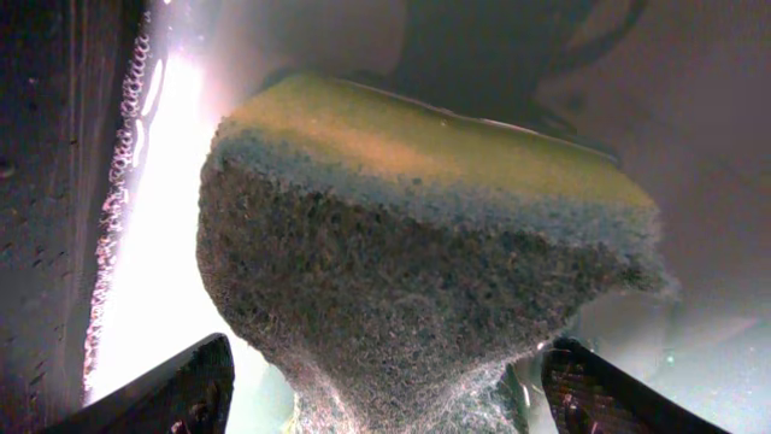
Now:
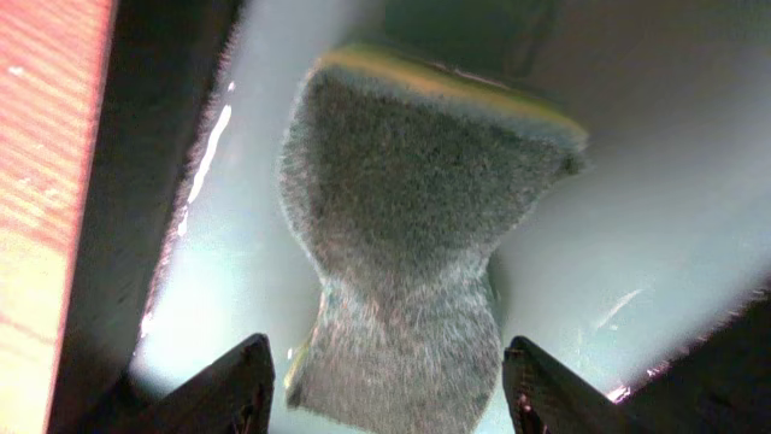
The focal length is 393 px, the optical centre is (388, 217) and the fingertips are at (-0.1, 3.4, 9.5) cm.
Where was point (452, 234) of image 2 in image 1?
[448, 366]
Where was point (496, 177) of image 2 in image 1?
[514, 295]
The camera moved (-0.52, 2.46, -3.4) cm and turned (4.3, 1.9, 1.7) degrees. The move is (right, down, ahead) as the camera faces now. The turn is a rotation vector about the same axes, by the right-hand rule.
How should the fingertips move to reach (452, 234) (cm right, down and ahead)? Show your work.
Match in image 1: (448, 366)
Lens distortion: small
Corrected for the turn = (448, 366) rotated by (-4.3, -1.9, -1.7) degrees = (441, 398)
Disparity in y = 398 - 234 = 164 px
Pixels from centre = 398 - 217 = 181 px
Depth = (focal length · move down - pixels from centre · move ahead) / disparity = (393 · 2.46 - 181 · (-3.4)) / 164 = (966.78 - (-615.4)) / 164 = 1582.18 / 164 = 9.6 cm
Right of the camera = (x - centre x) · depth / focal length = (452 - 388) · 9.6 / 393 = 1.6 cm
Down from the camera = (y - centre y) · depth / focal length = (234 - 217) · 9.6 / 393 = 0.4 cm
Offset = (right, down, depth) - fingertips = (1.6, 0.4, 9.6) - (-0.1, 3.4, 9.5) = (1.7, -3.0, 0.1) cm
Would the fingertips close on that exact spot? no
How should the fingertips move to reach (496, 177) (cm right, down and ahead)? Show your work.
Match in image 1: (514, 295)
Lens distortion: small
Corrected for the turn = (514, 295) rotated by (-4.3, -1.9, -1.7) degrees = (505, 322)
Disparity in y = 322 - 177 = 145 px
Pixels from centre = 322 - 217 = 105 px
Depth = (focal length · move down - pixels from centre · move ahead) / disparity = (393 · 2.46 - 105 · (-3.4)) / 145 = (966.78 - (-357)) / 145 = 1323.78 / 145 = 9.1 cm
Right of the camera = (x - centre x) · depth / focal length = (496 - 388) · 9.1 / 393 = 2.5 cm
Down from the camera = (y - centre y) · depth / focal length = (177 - 217) · 9.1 / 393 = -0.9 cm
Offset = (right, down, depth) - fingertips = (2.5, -0.9, 9.1) - (-0.1, 3.4, 9.5) = (2.6, -4.3, -0.4) cm
Would the fingertips close on that exact spot? no
